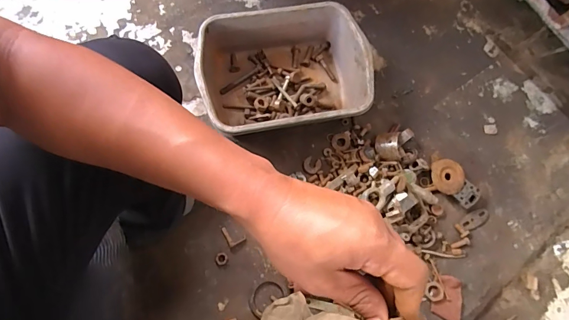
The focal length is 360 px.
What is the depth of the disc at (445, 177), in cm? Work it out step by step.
Edges: (447, 158), (447, 195)
True size ≈ 7.8 cm
Size in the image = 195 - 158 = 37 px
Distance = focal length * true size / size in the image = 360 * 7.8 / 37 = 75.9 cm
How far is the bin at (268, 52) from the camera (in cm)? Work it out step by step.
Edges: (194, 69), (374, 69)
True size ≈ 39.5 cm
Size in the image = 374 - 194 = 180 px
Distance = focal length * true size / size in the image = 360 * 39.5 / 180 = 79.0 cm
